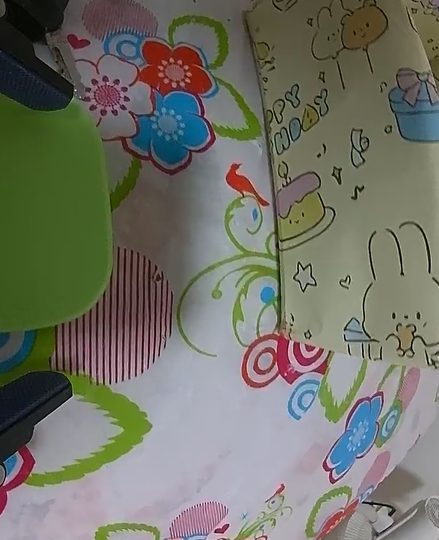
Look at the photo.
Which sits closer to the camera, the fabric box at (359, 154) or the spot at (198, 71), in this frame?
the fabric box at (359, 154)
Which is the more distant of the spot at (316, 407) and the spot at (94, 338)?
the spot at (316, 407)
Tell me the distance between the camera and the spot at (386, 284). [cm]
12.1 centimetres
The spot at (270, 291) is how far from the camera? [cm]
17.8 centimetres
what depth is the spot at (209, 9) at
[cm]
15.3 centimetres
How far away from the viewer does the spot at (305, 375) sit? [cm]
20.0 centimetres
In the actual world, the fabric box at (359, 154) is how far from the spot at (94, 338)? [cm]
12.8 centimetres
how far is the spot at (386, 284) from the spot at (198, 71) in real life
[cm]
13.1 centimetres
